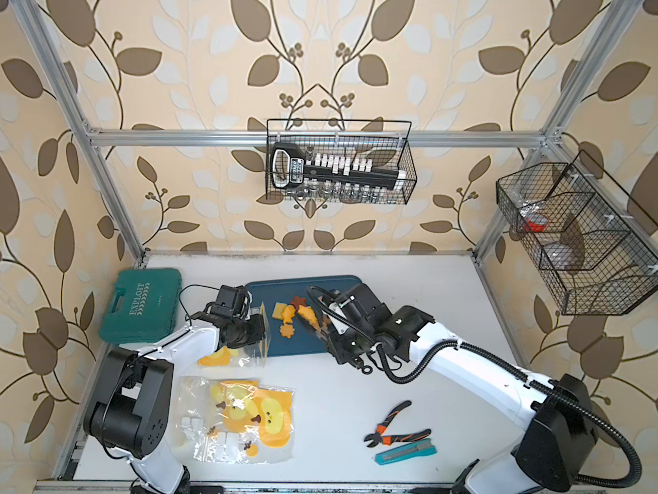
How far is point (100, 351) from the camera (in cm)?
105.0
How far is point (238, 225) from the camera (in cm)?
118.4
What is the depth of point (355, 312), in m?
0.64
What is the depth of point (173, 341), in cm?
57.2
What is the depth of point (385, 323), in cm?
59.1
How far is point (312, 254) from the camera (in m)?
1.26
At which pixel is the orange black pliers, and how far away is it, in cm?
(379, 437), 83.9 cm
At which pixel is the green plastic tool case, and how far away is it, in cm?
(144, 302), 103.6 cm
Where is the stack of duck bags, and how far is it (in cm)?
(231, 421), 85.4 cm
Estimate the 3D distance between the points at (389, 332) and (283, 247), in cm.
74.0
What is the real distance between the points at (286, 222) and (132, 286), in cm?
51.7
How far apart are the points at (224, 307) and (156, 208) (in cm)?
55.1
